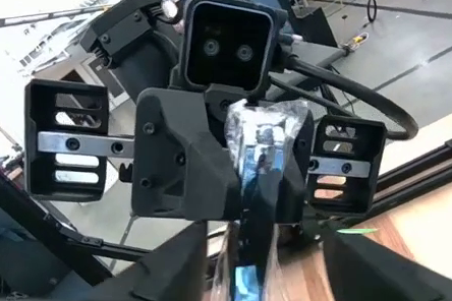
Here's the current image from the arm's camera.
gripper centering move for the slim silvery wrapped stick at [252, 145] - 0.5 centimeters left / 3.1 centimeters up
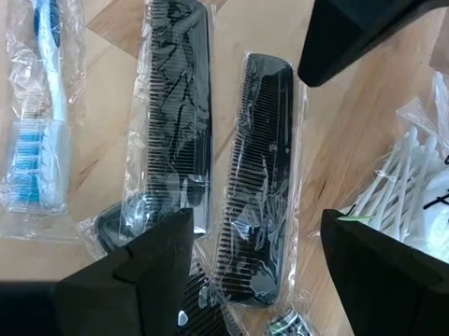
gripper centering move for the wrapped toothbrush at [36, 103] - 9.5 centimeters left / 3.6 centimeters up
